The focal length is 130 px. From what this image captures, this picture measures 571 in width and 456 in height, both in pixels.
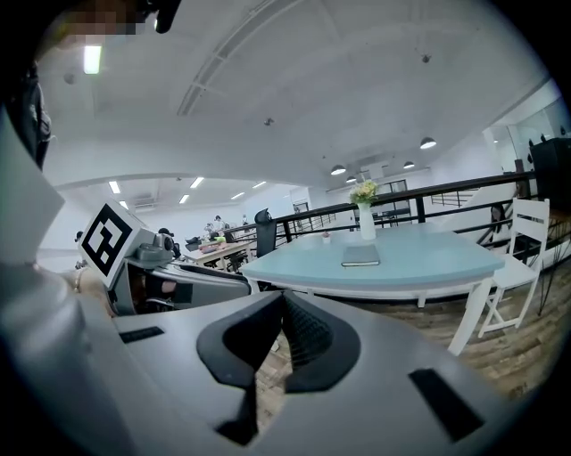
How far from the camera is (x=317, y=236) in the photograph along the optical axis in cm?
125.2

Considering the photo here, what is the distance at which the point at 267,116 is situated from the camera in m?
2.763

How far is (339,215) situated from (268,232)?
20.328ft

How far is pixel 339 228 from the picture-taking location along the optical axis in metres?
1.338

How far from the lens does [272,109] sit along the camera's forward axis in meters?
2.609

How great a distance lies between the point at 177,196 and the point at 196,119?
11.612ft

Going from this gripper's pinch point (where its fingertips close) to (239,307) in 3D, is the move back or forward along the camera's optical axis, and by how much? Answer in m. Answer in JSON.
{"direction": "back", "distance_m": 0.035}

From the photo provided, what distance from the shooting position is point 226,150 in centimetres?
270.9

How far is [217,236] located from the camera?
3416 mm

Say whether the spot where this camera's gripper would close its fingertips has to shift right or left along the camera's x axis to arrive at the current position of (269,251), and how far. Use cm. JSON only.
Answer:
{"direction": "left", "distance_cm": 17.7}

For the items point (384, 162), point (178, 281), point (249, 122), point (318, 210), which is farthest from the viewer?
point (384, 162)

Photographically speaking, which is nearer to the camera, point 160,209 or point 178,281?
point 178,281

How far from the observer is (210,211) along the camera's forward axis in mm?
5313

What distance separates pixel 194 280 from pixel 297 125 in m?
4.286

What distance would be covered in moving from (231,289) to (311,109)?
402.9 centimetres

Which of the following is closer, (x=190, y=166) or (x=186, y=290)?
(x=186, y=290)

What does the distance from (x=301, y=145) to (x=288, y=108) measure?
1635 mm

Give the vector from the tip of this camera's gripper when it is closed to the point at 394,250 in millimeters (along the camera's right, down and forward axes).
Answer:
(516, 67, 420)

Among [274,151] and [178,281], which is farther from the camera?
[274,151]

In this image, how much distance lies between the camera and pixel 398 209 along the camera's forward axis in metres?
5.294

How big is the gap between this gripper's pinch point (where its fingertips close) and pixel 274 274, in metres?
0.570

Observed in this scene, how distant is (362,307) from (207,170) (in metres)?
3.378

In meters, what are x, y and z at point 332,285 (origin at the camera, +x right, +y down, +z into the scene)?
(0.177, 0.232, 0.477)

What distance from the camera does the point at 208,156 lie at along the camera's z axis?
96.11 inches

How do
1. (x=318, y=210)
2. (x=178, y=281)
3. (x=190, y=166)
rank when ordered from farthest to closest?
1. (x=190, y=166)
2. (x=318, y=210)
3. (x=178, y=281)

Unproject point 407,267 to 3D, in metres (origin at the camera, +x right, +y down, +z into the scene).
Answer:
(0.428, 0.150, 0.370)

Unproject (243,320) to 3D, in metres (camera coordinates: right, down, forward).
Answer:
(-0.023, 0.052, 0.062)
